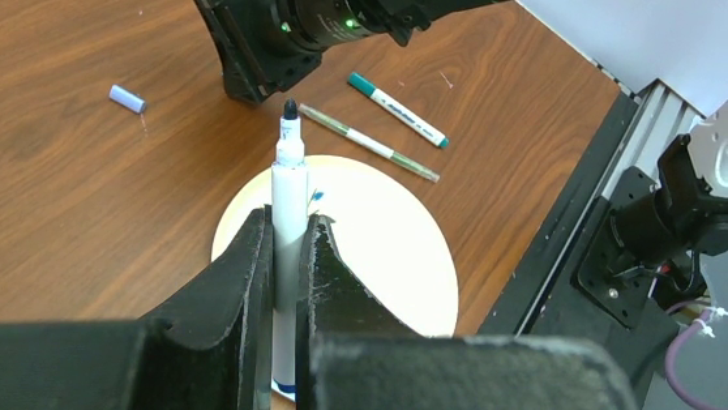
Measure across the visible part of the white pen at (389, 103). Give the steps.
Actual size ≈ 12.3 cm
Edge pixels: (350, 75), (446, 144)
Size in the image = √((446 - 350)² + (144 - 75)²) = 118 px
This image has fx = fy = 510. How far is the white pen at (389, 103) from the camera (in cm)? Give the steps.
Depth = focal length · actual size / size in the image = 510 · 12.3 / 118 = 53.2 cm
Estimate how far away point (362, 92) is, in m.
0.53
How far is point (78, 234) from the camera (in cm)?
37.6
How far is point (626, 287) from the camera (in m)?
0.49
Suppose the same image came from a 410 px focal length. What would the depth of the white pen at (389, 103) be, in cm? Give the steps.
Depth = focal length · actual size / size in the image = 410 · 12.3 / 118 = 42.7 cm
